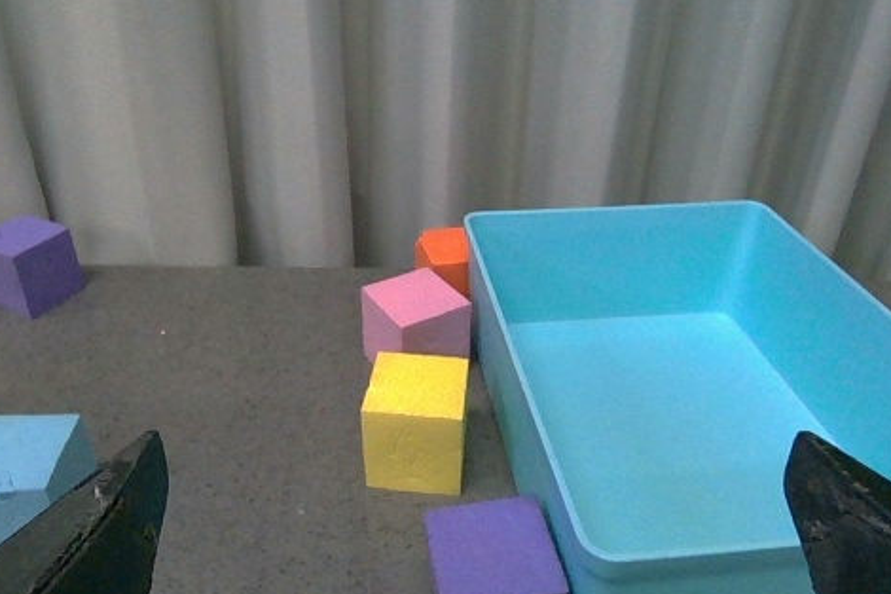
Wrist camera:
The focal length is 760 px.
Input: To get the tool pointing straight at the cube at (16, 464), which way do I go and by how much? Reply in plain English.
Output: The alignment correction needed for the cube at (16, 464) in the gripper's frame is 216 mm to the left and 218 mm down.
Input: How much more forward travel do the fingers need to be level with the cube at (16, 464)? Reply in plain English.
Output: The remaining forward travel before the fingers are even with the cube at (16, 464) is 225 mm.
